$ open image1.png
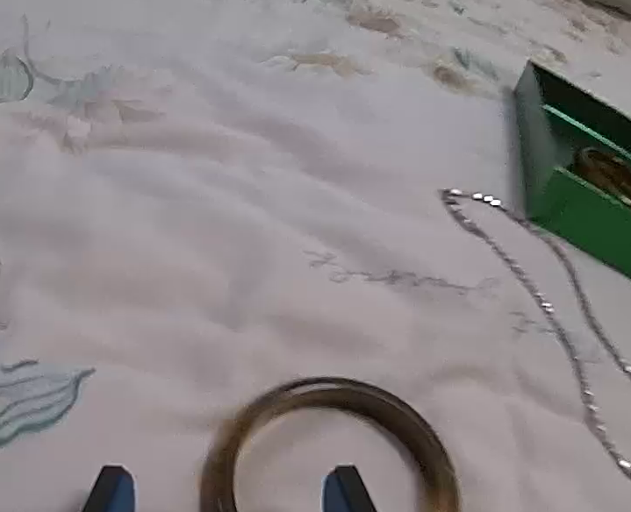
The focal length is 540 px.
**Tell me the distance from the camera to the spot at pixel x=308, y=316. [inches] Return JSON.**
{"result_in": 7}

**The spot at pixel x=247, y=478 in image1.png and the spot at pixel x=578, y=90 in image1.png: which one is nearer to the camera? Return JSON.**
{"result": "spot at pixel x=247, y=478 in image1.png"}

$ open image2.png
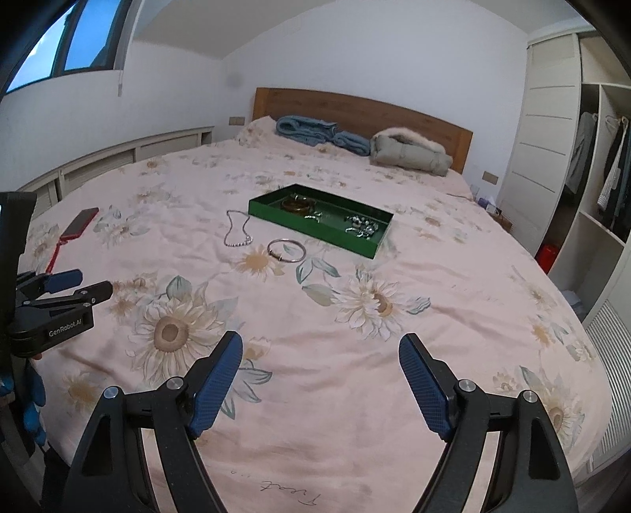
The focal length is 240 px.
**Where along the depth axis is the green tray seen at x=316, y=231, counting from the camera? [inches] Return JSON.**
{"result_in": 19}

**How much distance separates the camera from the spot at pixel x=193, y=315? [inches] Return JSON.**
{"result_in": 11}

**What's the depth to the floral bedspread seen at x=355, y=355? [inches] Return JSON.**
{"result_in": 11}

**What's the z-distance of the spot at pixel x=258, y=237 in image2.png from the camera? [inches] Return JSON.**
{"result_in": 18}

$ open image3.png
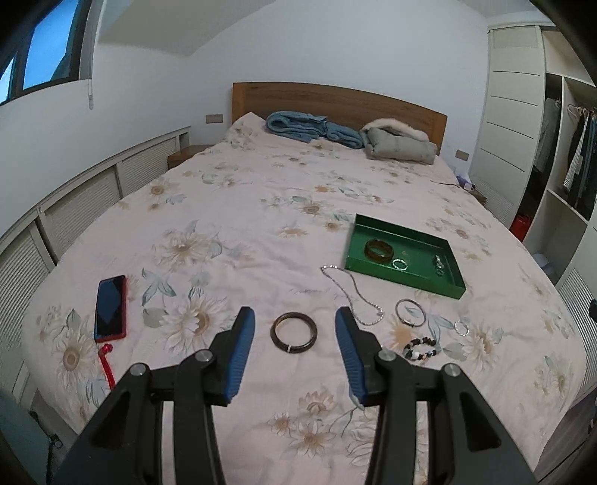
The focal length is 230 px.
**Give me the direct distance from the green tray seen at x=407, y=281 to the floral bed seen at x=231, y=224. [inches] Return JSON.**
{"result_in": 18}

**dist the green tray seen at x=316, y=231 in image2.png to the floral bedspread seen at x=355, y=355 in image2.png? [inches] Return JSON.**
{"result_in": 11}

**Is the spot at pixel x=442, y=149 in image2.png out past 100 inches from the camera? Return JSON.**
{"result": false}

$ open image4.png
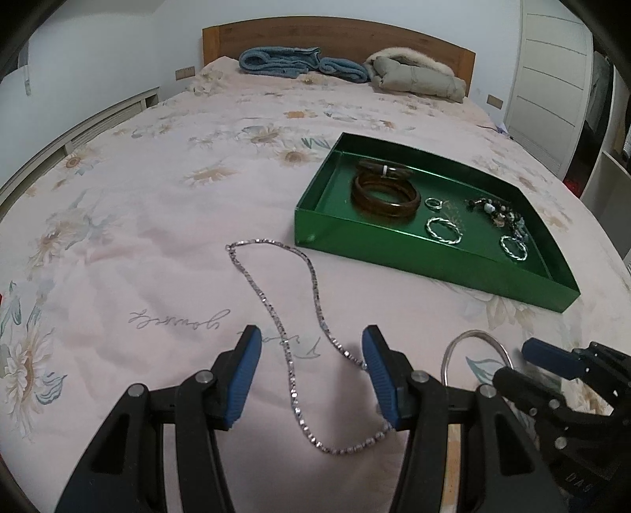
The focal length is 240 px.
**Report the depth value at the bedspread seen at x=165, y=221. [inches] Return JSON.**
{"result_in": 8}

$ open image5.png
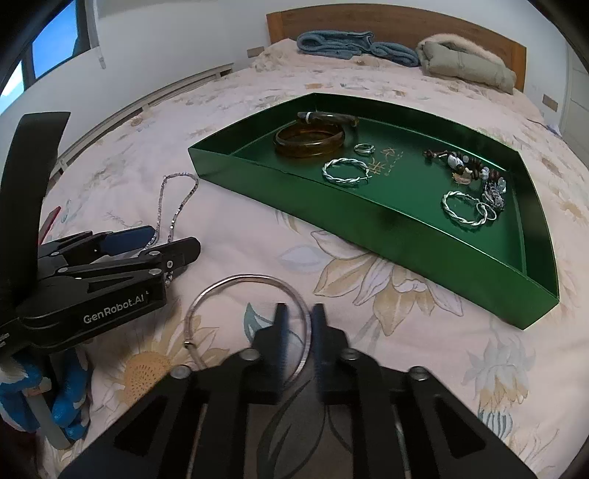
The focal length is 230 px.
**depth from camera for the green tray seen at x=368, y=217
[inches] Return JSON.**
{"result_in": 4}

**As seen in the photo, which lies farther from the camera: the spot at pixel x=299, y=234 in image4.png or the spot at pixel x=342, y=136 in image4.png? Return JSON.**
{"result": "spot at pixel x=342, y=136 in image4.png"}

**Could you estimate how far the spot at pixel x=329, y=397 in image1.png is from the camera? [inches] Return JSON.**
{"result_in": 6}

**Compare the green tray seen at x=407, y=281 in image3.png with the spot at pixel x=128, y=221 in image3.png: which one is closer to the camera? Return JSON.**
{"result": "green tray seen at x=407, y=281 in image3.png"}

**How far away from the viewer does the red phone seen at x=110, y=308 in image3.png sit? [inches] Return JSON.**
{"result_in": 13}

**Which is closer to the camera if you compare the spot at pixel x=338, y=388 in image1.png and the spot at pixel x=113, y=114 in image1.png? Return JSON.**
{"result": "spot at pixel x=338, y=388 in image1.png"}

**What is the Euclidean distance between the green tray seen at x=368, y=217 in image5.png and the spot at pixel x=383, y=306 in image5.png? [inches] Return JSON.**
{"result_in": 2}

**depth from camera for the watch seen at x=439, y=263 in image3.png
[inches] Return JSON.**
{"result_in": 21}

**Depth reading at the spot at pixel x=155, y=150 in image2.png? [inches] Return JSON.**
{"result_in": 54}

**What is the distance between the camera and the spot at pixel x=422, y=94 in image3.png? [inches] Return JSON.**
{"result_in": 55}

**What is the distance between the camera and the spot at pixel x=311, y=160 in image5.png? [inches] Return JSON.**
{"result_in": 8}

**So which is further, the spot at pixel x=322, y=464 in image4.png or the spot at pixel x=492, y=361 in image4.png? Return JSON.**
{"result": "spot at pixel x=492, y=361 in image4.png"}

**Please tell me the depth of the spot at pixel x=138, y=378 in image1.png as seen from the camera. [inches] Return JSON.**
{"result_in": 6}

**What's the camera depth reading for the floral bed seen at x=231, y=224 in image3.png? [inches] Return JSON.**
{"result_in": 24}

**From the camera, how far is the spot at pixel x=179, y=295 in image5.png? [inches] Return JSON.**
{"result_in": 5}

